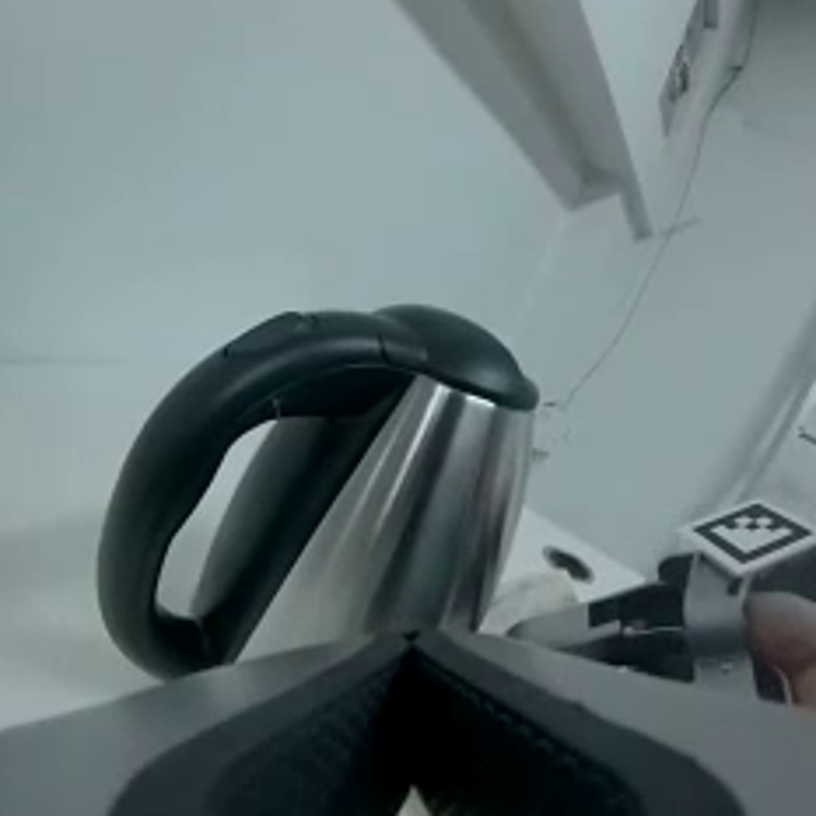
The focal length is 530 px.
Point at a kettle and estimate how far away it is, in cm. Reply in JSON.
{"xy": [337, 492], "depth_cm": 20.5}
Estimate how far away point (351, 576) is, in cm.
20.6
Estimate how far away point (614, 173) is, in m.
1.362
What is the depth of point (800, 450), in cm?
170.0
